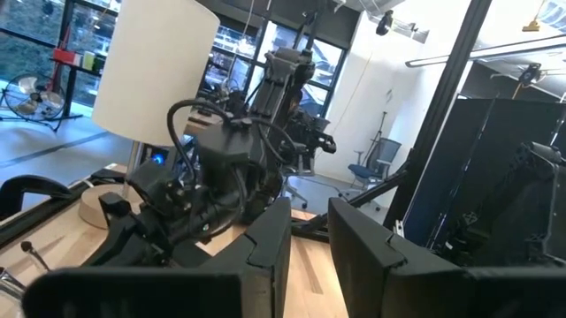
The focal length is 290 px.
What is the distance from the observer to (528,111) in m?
2.091

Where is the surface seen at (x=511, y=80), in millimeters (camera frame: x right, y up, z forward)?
(3395, 1215, 4247)

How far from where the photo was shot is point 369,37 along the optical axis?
440.4 centimetres

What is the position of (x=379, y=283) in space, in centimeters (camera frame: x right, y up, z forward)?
(2.1, -2.7, 6.3)

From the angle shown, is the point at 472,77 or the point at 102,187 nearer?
the point at 102,187

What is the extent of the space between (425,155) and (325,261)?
363 mm

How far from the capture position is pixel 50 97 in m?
3.301

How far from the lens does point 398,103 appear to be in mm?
4421

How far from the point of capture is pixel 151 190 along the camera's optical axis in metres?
0.276

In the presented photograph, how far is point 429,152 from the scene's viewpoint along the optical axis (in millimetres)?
715

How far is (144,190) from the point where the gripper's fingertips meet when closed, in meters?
0.217

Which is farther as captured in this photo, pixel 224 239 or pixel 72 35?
pixel 72 35

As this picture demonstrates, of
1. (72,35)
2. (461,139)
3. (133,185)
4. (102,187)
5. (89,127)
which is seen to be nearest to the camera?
(133,185)

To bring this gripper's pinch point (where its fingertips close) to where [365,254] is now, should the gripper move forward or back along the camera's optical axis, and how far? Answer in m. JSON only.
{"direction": "back", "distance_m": 0.040}

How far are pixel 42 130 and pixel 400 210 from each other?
3989mm

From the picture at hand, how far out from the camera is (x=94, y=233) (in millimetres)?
482

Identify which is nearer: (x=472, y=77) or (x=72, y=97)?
(x=72, y=97)

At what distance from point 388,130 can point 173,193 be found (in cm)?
459.3

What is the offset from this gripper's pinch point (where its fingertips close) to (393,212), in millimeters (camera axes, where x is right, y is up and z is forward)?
(276, -114, 642)

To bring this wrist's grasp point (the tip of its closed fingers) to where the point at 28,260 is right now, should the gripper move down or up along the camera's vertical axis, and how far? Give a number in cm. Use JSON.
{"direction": "down", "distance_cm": 11.4}

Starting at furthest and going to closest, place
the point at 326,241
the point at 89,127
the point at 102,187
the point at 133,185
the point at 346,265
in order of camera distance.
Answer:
the point at 89,127 → the point at 326,241 → the point at 102,187 → the point at 133,185 → the point at 346,265

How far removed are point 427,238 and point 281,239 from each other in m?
2.885

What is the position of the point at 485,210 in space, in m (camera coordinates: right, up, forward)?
(0.538, -0.131, 0.760)

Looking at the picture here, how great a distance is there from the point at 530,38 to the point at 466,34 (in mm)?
3087

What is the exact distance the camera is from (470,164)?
2.413m

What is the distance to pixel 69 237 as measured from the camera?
17.84 inches

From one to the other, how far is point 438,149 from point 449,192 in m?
0.506
